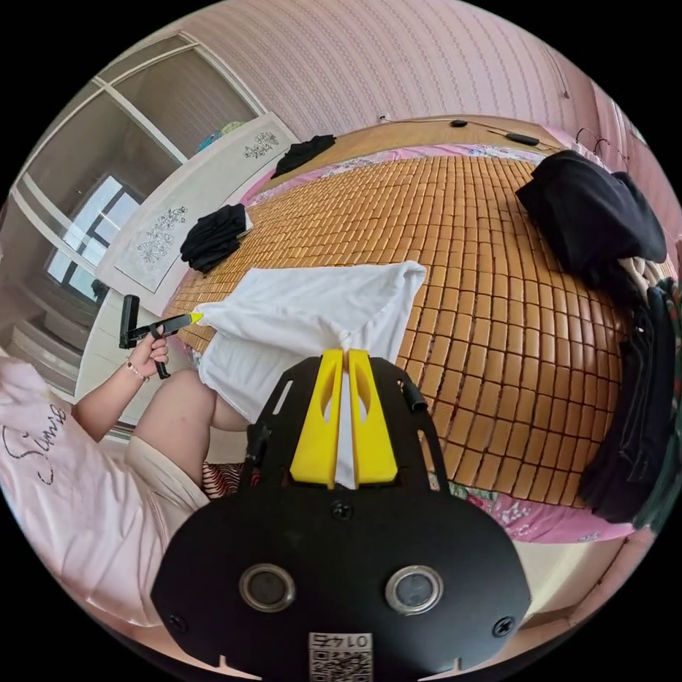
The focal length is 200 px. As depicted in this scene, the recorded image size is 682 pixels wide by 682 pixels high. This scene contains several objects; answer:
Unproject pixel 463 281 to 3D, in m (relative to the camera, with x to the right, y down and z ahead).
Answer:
(0.168, -0.082, 0.244)

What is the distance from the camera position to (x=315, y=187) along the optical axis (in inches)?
25.50

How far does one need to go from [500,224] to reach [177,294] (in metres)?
1.328

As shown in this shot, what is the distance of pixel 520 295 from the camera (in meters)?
0.201

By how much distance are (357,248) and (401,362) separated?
24.4cm

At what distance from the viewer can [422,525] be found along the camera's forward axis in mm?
36

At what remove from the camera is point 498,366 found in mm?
186

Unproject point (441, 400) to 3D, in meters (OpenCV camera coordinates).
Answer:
(0.109, 0.065, 0.201)

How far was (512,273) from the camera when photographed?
21.6 cm

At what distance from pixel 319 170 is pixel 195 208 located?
2.778ft

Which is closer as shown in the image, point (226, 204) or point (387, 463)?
point (387, 463)

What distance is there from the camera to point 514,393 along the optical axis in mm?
166

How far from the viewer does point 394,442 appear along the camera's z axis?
0.065 m

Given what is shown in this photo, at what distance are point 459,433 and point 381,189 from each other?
1.817 ft

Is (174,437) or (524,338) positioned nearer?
(524,338)

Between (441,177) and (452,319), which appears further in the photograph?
(441,177)

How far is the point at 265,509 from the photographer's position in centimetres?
4.0

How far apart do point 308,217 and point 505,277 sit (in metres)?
0.519

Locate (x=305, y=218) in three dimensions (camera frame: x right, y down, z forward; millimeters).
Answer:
(-105, -356, 534)

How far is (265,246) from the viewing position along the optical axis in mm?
558

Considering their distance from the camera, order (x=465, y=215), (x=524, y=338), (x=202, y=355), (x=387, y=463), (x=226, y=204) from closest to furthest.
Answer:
1. (x=387, y=463)
2. (x=524, y=338)
3. (x=465, y=215)
4. (x=202, y=355)
5. (x=226, y=204)

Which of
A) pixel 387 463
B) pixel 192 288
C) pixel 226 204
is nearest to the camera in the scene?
pixel 387 463

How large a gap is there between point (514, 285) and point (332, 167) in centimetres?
88.2
